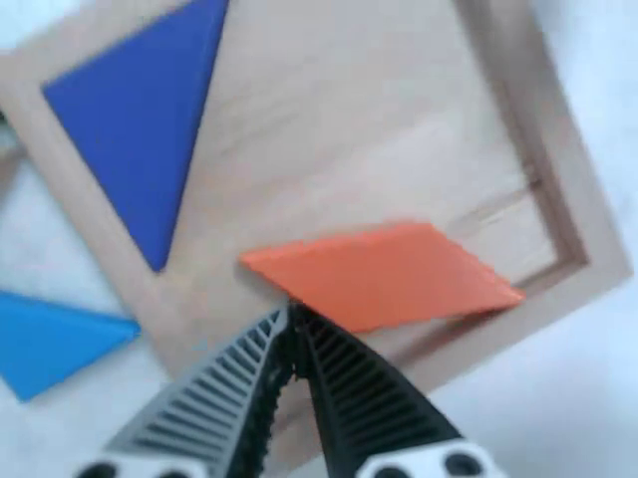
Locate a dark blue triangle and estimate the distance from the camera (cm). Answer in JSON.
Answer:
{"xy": [149, 129], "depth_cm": 10.6}

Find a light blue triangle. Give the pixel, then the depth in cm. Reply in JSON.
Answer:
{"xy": [51, 339], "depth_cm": 11.2}

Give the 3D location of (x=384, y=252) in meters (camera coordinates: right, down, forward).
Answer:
(0.017, 0.003, 0.116)

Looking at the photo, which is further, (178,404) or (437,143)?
(437,143)

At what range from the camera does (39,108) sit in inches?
4.14

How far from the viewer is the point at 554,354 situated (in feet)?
0.421

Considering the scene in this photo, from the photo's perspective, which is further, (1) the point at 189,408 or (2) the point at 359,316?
(2) the point at 359,316

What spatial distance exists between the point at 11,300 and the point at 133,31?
0.235 ft

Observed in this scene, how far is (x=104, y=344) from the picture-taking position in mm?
113

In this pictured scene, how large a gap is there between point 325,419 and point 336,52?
84 millimetres

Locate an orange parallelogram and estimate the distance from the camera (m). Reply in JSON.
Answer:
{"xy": [384, 274], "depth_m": 0.117}

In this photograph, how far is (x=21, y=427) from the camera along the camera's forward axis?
0.124m

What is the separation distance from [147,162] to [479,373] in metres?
0.105

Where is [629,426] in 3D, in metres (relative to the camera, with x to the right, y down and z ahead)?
(0.092, 0.056, 0.133)

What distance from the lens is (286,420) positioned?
0.125m

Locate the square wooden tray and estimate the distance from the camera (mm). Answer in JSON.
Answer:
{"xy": [568, 214], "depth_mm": 118}

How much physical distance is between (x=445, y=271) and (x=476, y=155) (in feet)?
0.102

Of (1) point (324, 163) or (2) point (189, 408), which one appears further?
(1) point (324, 163)

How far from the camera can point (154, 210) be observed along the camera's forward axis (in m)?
0.110

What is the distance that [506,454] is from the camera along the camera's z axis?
0.433 feet

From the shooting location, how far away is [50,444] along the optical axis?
0.125 m
